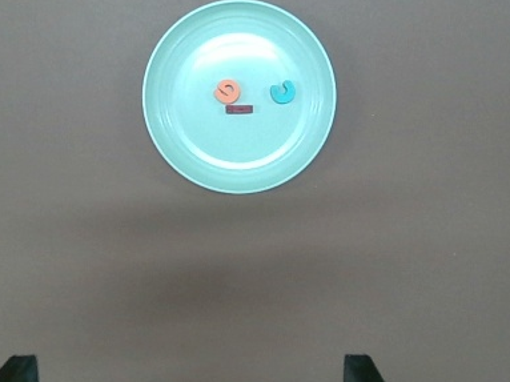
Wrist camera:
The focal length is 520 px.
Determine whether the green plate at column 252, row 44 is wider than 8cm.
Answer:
yes
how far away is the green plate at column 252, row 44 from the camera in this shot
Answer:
~0.534m
